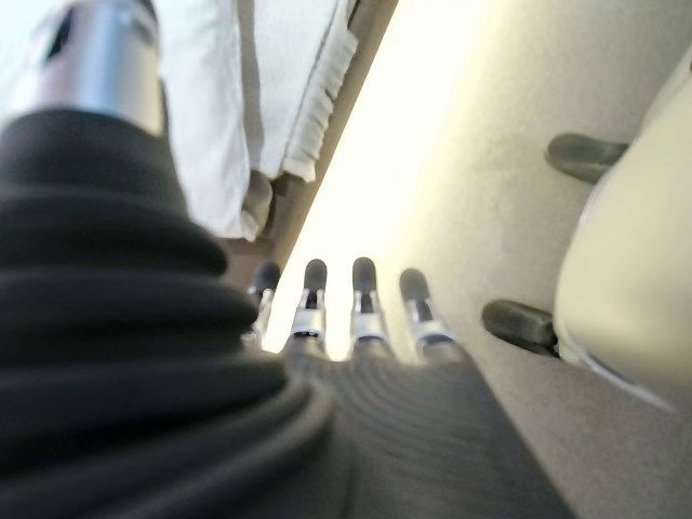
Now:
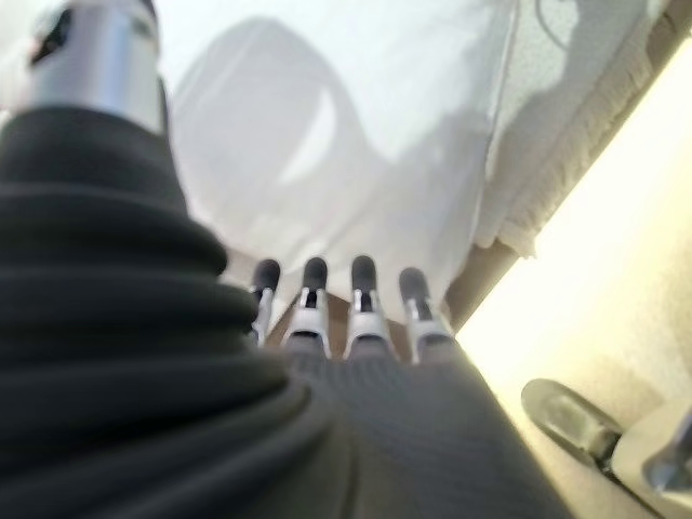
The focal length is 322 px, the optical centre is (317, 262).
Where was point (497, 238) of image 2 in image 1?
[286, 171]
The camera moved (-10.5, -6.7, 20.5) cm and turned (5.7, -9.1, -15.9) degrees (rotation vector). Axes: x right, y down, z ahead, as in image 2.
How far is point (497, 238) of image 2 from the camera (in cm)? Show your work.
Match in image 1: (286, 171)
Lens distortion: small
Without the rotation = (286, 171) rotated by (-5.7, 9.1, 15.9) degrees = (358, 206)
Shift in x = 358 − 497 = -139 px
Pixels from centre = 358 − 317 = 41 px
Depth = (focal length × move right − pixels from centre × move ahead) ÷ shift = (322 × (-10.5) − 41 × 20.5) ÷ (-139) = (-3381 − 840.5) ÷ (-139) = -4221.5 ÷ (-139) = 30.4 cm
